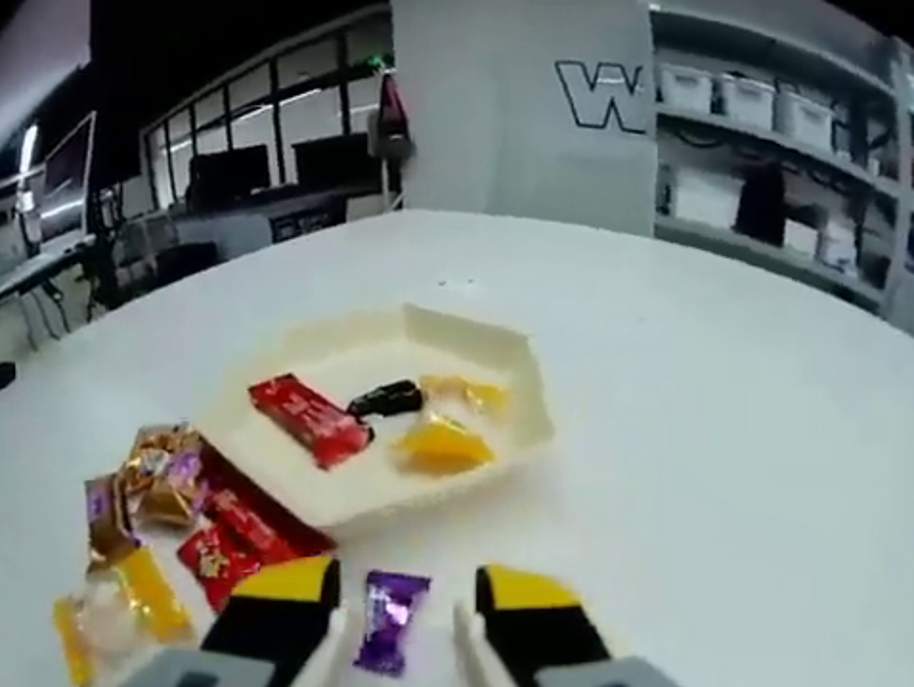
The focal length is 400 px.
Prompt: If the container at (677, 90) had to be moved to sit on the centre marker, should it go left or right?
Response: left

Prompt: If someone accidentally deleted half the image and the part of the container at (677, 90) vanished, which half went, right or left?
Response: right

